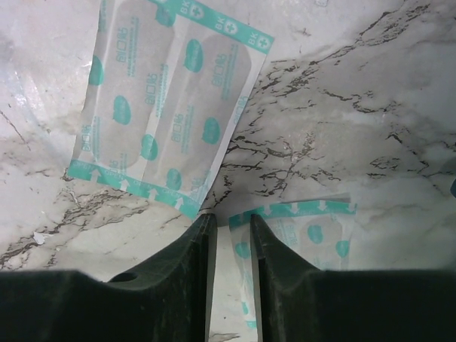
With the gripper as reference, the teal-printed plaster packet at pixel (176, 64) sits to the left.
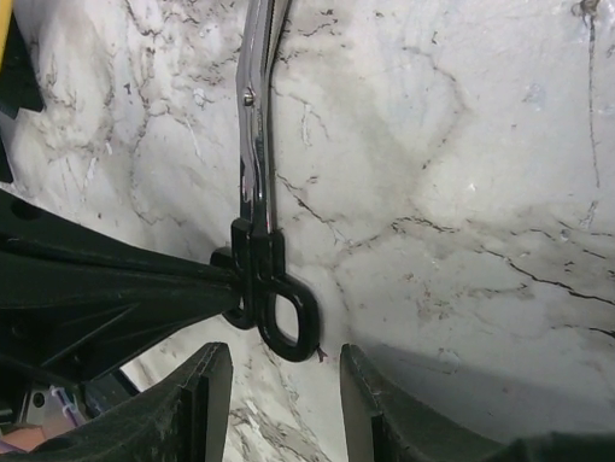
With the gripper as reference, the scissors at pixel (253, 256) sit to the left.
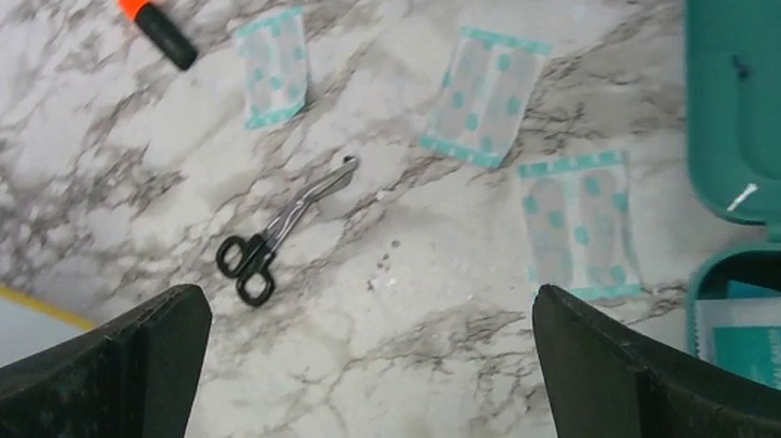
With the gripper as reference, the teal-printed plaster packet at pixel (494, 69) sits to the right.
